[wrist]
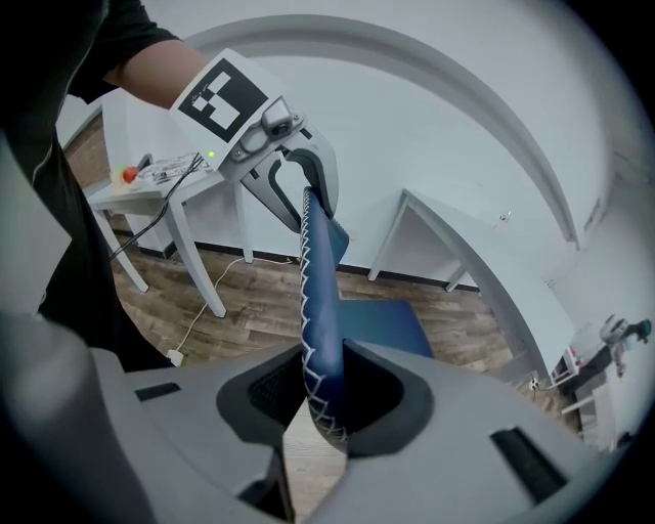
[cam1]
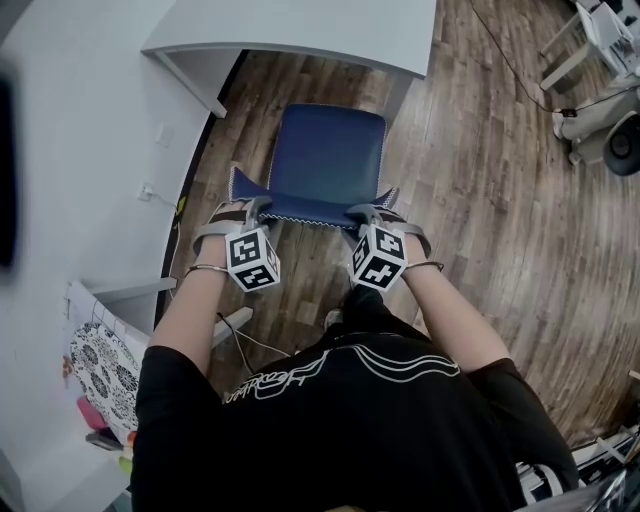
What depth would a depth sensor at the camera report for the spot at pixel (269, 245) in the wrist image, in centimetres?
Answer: 113.9 centimetres
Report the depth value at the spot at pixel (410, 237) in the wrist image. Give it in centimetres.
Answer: 106.3 centimetres
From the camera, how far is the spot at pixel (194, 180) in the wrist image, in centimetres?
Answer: 41.5 centimetres
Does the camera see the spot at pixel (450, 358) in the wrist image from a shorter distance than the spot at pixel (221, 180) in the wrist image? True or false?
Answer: false
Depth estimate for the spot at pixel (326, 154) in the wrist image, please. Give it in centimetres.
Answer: 14.5 centimetres
